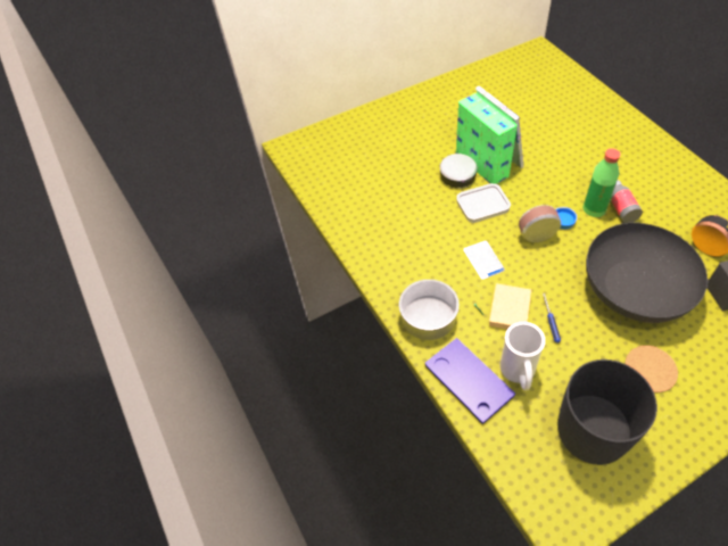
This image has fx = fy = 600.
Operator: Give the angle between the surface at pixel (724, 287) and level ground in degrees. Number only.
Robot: 90
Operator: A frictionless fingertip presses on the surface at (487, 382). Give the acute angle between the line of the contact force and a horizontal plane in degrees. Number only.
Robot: 90
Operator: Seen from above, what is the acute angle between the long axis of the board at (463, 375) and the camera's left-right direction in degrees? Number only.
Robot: 52
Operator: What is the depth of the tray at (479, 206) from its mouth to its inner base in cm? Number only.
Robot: 0.9
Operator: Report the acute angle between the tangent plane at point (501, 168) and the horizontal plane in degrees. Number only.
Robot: 90
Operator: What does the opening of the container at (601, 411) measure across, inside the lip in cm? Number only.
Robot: 13.4
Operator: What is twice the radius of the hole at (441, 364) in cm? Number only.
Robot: 2.8
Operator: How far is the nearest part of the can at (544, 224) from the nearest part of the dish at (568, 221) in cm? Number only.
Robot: 1.3
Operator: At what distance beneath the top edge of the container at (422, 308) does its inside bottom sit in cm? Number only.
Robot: 4.5
